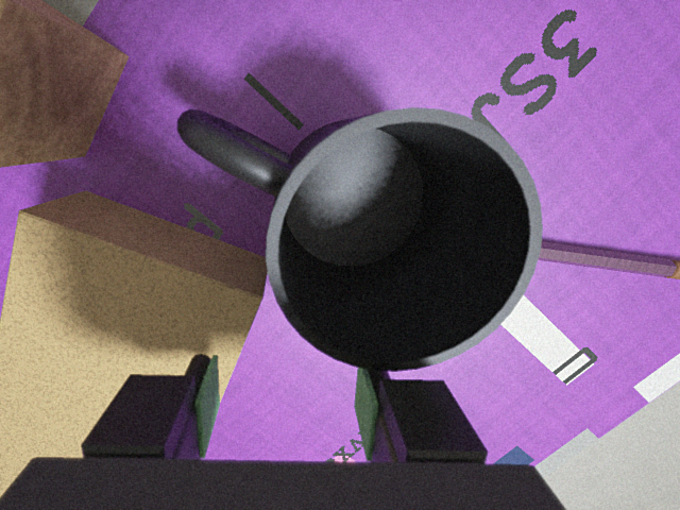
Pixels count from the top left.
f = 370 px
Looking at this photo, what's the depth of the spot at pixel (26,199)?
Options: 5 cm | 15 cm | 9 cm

15 cm

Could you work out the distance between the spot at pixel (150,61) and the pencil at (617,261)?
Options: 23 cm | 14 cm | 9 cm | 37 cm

23 cm

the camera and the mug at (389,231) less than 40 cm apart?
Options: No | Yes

Yes

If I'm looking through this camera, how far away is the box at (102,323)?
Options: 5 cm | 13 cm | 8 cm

13 cm

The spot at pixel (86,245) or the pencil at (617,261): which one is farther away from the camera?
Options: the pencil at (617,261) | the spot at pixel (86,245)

the pencil at (617,261)

